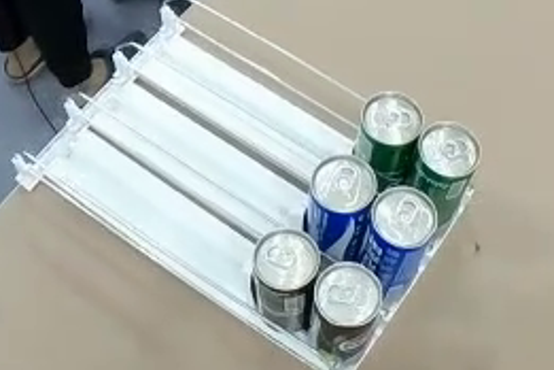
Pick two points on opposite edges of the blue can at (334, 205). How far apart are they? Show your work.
True size ≈ 4.7 cm
Edges: (308, 200), (369, 213)
Size in pixels = √((369 - 308)² + (213 - 200)²) = 62 px
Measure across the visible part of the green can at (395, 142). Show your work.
True size ≈ 4.8 cm
Edges: (359, 135), (417, 147)
Size in pixels = √((417 - 359)² + (147 - 135)²) = 59 px
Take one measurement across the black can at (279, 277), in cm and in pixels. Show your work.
True size ≈ 4.5 cm
Edges: (254, 274), (312, 283)
Size in pixels = √((312 - 254)² + (283 - 274)²) = 59 px
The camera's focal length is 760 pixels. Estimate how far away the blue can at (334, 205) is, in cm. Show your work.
Distance from the camera = focal length × true size / size in pixels = 760 × 4.7 / 62 = 57.6 cm
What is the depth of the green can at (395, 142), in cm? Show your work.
Distance from the camera = focal length × true size / size in pixels = 760 × 4.8 / 59 = 61.8 cm
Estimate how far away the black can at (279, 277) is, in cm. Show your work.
Distance from the camera = focal length × true size / size in pixels = 760 × 4.5 / 59 = 58.0 cm
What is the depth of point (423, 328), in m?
0.697
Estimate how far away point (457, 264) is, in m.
0.725
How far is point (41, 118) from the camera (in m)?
1.776
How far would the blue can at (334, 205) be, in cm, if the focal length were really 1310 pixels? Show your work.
Distance from the camera = focal length × true size / size in pixels = 1310 × 4.7 / 62 = 99.3 cm
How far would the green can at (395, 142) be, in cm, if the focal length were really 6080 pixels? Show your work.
Distance from the camera = focal length × true size / size in pixels = 6080 × 4.8 / 59 = 494.6 cm
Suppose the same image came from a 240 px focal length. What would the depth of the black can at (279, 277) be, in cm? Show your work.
Distance from the camera = focal length × true size / size in pixels = 240 × 4.5 / 59 = 18.3 cm
